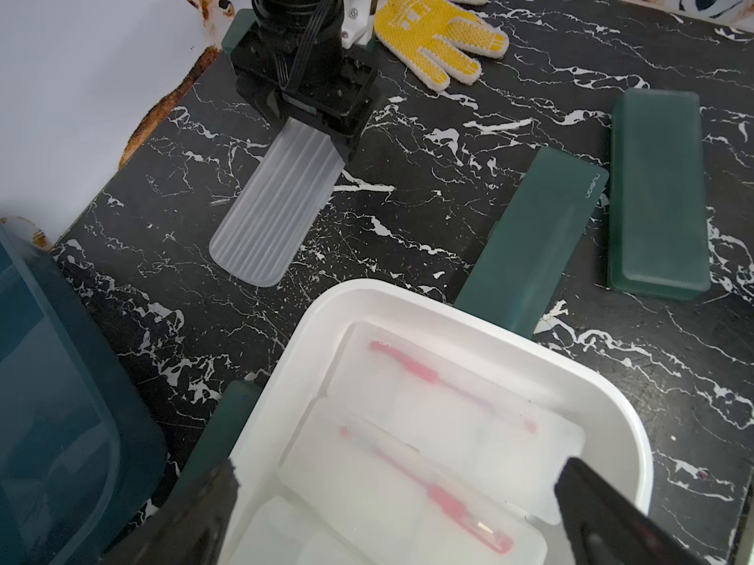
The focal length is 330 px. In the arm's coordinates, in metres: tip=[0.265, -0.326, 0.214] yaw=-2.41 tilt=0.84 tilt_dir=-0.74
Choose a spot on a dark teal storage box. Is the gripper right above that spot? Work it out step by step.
Dark teal storage box: pixel (53, 455)
Spot straight below the gripper: (428, 443)
Gap right in the picture ≈ -0.364 m
Gap up in the picture ≈ -0.012 m
Picture right, in the arm's axes = (cos(yaw), sin(yaw)) = (cos(-2.41), sin(-2.41)) = (-0.744, -0.668)
Picture up, in the arm's axes = (-sin(yaw), cos(yaw)) = (0.668, -0.744)
Move = gap right × picture right + gap up × picture up = -0.364 × (-0.744, -0.668) + (-0.012) × (0.668, -0.744) = (0.263, 0.252) m
Goal = tip + move = (0.265, -0.326) + (0.263, 0.252) = (0.528, -0.074) m
Distance to move = √(0.263² + 0.252²) = 0.364 m
Lined up (within 0.02 m)? 0.364 ≥ 0.02, so no
